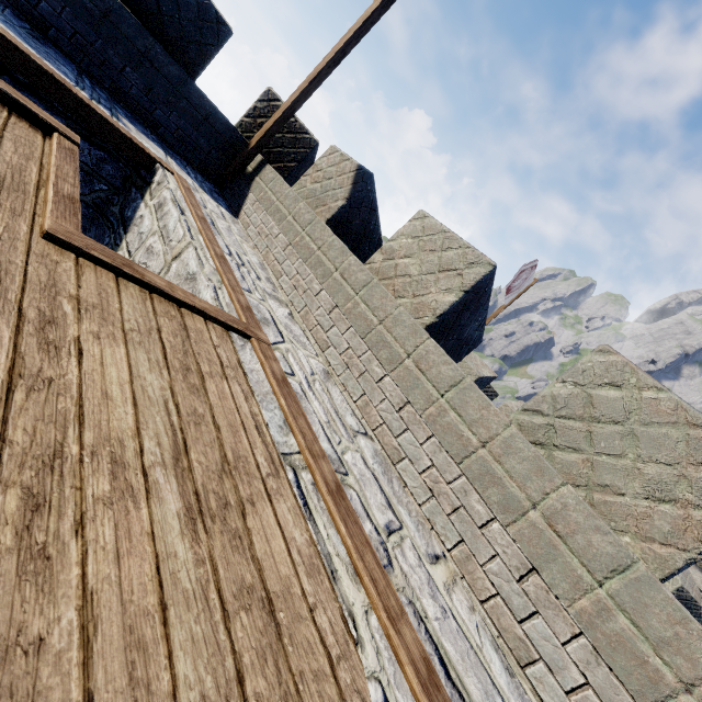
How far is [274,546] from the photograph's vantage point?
139 cm

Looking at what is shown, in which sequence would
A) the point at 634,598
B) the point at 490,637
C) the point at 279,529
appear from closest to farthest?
the point at 279,529 < the point at 634,598 < the point at 490,637

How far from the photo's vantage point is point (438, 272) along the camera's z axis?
3867mm

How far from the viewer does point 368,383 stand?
3520 millimetres

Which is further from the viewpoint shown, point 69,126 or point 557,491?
point 69,126

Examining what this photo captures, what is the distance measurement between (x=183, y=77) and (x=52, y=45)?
157 cm

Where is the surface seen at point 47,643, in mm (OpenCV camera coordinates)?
(-625, 603, 724)

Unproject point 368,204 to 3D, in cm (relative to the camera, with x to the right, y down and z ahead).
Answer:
(26, -222, 531)

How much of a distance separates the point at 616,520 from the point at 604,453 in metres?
0.45

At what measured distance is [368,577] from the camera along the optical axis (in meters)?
1.65

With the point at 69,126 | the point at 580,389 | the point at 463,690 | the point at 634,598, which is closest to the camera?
the point at 463,690

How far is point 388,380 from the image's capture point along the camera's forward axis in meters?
3.41

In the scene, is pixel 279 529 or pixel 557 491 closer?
pixel 279 529

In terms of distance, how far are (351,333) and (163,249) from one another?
2090 millimetres

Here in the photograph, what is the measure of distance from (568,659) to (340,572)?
67.1 inches

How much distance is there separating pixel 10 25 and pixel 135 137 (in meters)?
1.39

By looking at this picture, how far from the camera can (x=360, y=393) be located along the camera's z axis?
3.53 meters

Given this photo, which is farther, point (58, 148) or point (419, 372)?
point (419, 372)

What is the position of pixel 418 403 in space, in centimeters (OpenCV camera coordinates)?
(61, 47, 317)

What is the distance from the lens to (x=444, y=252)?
12.8ft

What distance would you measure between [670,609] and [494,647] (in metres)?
1.01

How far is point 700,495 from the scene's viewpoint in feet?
7.43

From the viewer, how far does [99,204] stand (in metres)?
4.64
